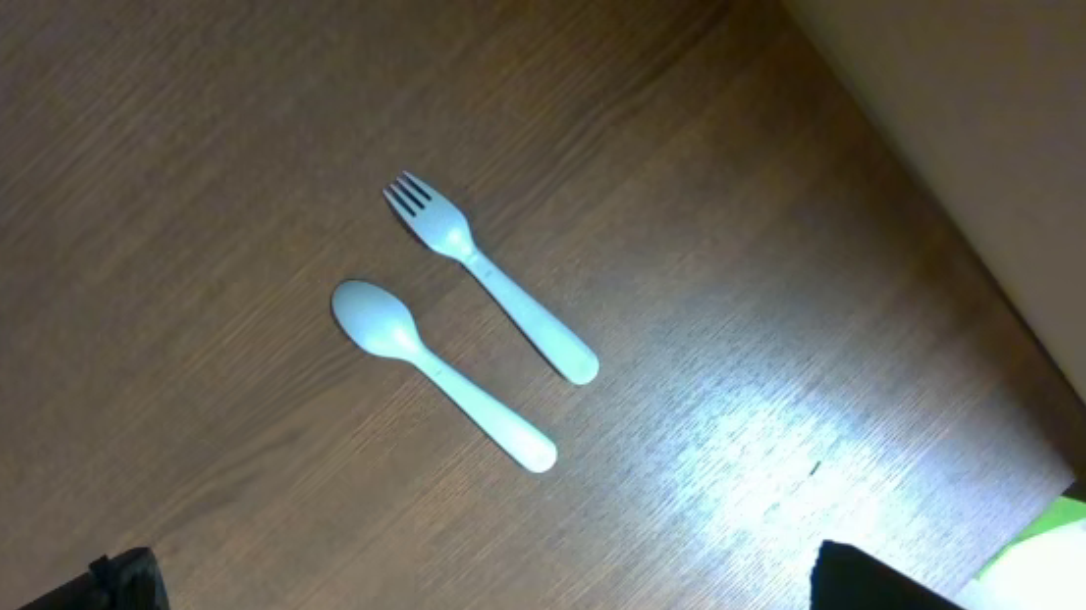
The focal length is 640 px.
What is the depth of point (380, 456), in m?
0.37
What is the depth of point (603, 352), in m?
0.38
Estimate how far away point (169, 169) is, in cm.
34.1
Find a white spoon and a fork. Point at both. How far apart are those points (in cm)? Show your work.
White spoon: pixel (374, 316), depth ≈ 35.3 cm
Fork: pixel (423, 206), depth ≈ 35.2 cm
Gap in the image plane ≈ 6.7 cm
Depth gap = 35.3 - 35.2 = 0.1 cm
Distance = √(gap in the image plane² + depth gap²) = √(6.7² + 0.1²) = 6.7 cm
